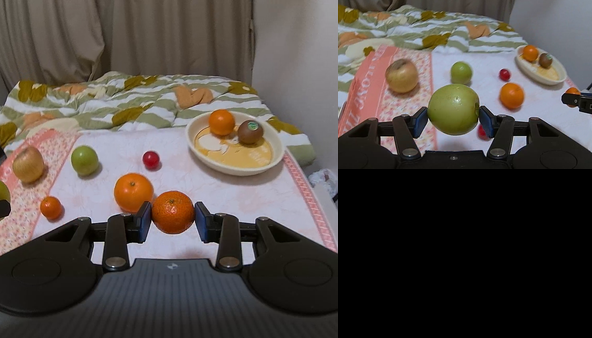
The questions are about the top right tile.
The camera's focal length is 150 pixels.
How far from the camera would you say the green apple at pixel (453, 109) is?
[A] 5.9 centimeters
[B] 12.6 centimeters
[B] 12.6 centimeters
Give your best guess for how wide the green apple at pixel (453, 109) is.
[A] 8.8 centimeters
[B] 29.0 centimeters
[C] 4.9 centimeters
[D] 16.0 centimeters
[C] 4.9 centimeters
